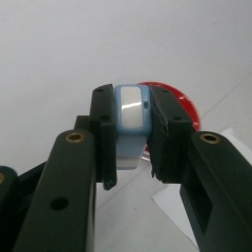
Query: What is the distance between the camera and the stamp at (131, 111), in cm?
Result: 10.3 centimeters
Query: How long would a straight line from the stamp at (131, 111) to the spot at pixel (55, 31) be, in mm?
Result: 201 millimeters
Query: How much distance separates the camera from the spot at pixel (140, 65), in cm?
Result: 25.3 centimeters
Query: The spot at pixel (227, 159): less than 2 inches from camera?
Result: nope
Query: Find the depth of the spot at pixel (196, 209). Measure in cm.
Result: 7.7 centimeters
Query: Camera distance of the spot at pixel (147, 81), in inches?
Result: 9.6 inches
